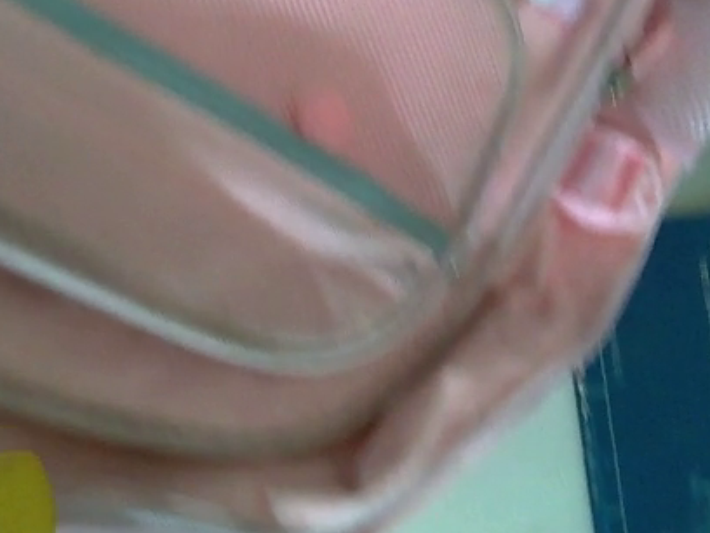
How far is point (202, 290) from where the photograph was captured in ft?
0.523

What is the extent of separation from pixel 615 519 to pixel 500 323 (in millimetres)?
133

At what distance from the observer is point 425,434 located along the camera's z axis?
0.184 m

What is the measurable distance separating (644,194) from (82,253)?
7.21 inches

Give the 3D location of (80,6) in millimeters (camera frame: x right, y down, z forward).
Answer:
(-63, -60, 156)

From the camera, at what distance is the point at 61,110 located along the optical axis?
151mm

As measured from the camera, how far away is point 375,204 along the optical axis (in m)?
0.182

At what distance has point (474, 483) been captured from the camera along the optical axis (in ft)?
0.855

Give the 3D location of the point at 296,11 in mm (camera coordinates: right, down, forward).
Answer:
(-15, -68, 179)

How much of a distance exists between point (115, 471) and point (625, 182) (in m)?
0.183

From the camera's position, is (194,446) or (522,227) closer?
(194,446)

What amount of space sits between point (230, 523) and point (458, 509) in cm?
12.9

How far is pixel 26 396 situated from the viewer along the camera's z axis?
146 mm

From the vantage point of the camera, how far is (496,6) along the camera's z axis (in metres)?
0.212

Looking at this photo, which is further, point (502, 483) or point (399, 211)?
point (502, 483)

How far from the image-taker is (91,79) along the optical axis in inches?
6.10

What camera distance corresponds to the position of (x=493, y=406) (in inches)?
7.90

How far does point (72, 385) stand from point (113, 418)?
11mm

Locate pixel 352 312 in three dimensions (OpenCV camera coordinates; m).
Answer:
(0.000, 0.012, 0.178)

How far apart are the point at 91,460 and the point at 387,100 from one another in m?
0.116

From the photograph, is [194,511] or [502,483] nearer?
[194,511]
